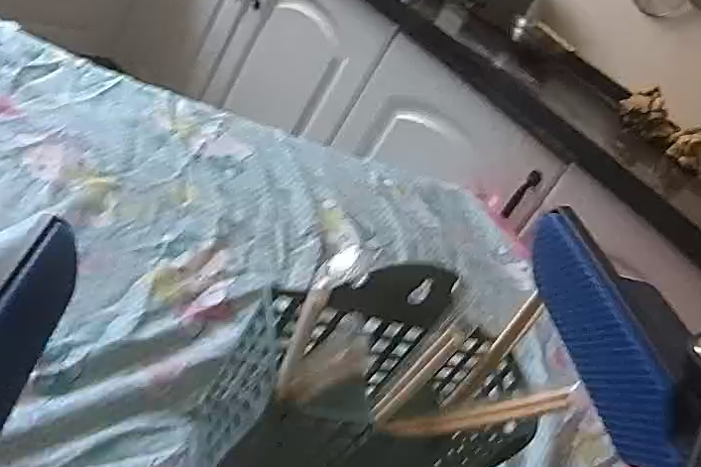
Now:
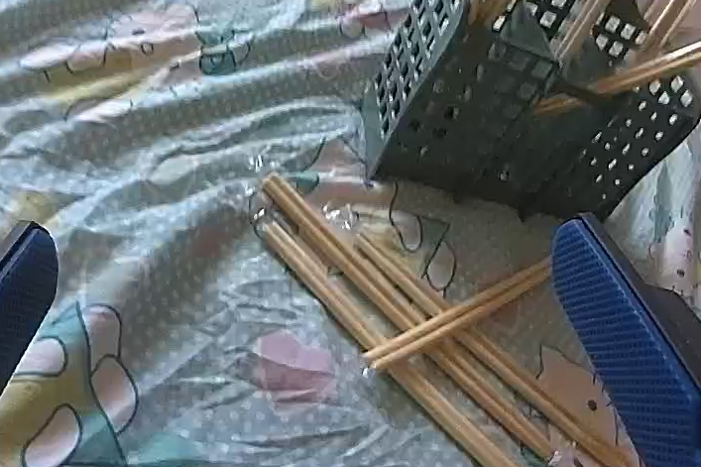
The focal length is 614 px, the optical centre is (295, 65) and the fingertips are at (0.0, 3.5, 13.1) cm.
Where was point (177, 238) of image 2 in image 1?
out of view
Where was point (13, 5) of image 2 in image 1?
out of view
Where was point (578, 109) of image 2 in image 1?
[402, 443]
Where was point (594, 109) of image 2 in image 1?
[418, 443]
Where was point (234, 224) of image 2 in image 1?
out of view
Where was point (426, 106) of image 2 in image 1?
[246, 452]
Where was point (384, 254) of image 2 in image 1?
out of view
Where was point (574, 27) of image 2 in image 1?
[393, 382]
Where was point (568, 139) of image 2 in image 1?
[397, 460]
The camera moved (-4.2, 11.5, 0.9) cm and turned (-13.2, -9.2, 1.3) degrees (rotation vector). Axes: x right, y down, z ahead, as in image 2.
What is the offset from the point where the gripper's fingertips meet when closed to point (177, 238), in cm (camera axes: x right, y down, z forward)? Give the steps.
Match in image 1: out of view, so can't triangulate
Estimated depth ~ 23.9 cm
Right of the camera ~ -4.8 cm
Down from the camera ~ 7.0 cm
Offset = (right, down, depth) - fingertips = (-4.8, 7.0, 23.9) - (0.0, 3.5, 13.1) = (-4.8, 3.5, 10.8) cm
Is that point where the fingertips would close? no
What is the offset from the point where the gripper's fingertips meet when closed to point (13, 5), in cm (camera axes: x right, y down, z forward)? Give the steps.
Match in image 1: out of view, so can't triangulate
Estimated depth ~ 30.8 cm
Right of the camera ~ -15.4 cm
Down from the camera ~ -3.2 cm
Offset = (right, down, depth) - fingertips = (-15.4, -3.2, 30.8) - (0.0, 3.5, 13.1) = (-15.4, -6.7, 17.7) cm
Is that point where the fingertips would close? no
